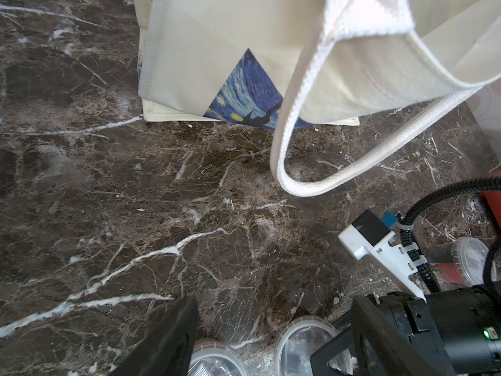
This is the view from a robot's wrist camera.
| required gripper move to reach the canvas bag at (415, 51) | 5.6 cm to the right / 9.6 cm up / 3.4 cm forward |
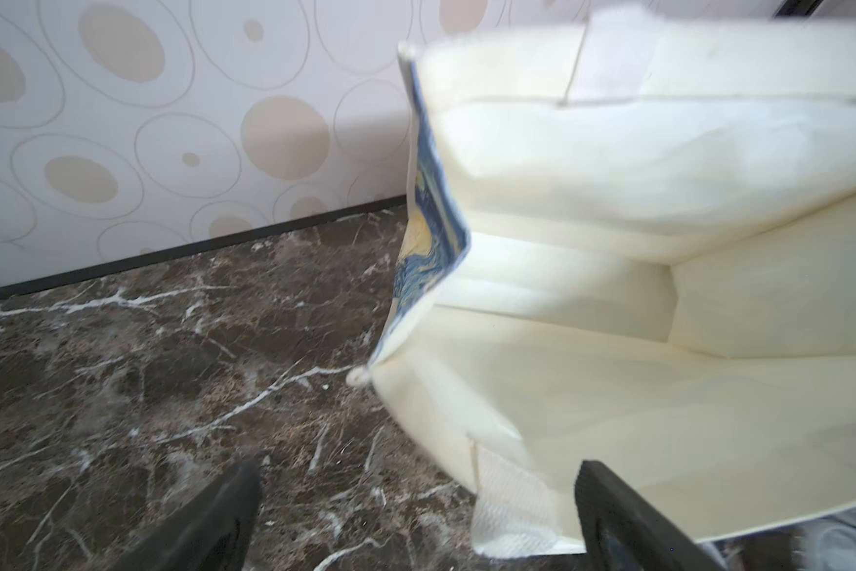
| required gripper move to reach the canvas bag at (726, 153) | 17.9 cm to the right / 7.0 cm up / 14.0 cm forward |
